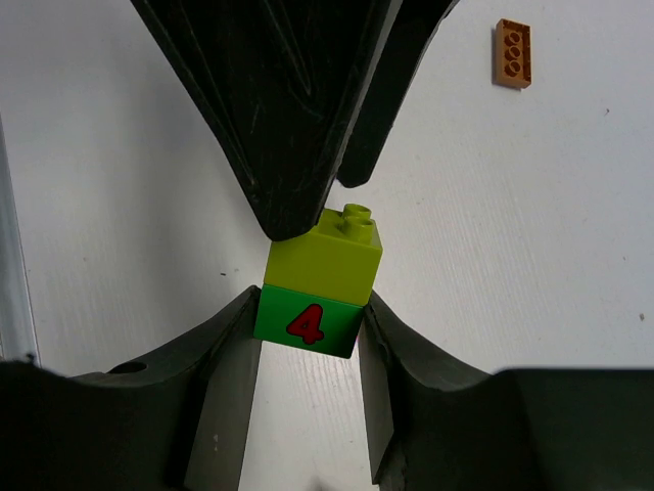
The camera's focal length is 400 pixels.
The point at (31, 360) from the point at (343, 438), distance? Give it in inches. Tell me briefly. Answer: 8.5 in
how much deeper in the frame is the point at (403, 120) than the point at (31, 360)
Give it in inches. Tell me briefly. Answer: Around 3.7 in deeper.
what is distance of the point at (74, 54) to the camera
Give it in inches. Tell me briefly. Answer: Approximately 11.7 in.
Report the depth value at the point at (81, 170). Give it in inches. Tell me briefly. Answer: Around 11.2 in.
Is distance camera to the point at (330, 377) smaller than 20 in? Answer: Yep.
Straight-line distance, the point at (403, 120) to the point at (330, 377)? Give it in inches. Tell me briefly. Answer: About 8.8 in.
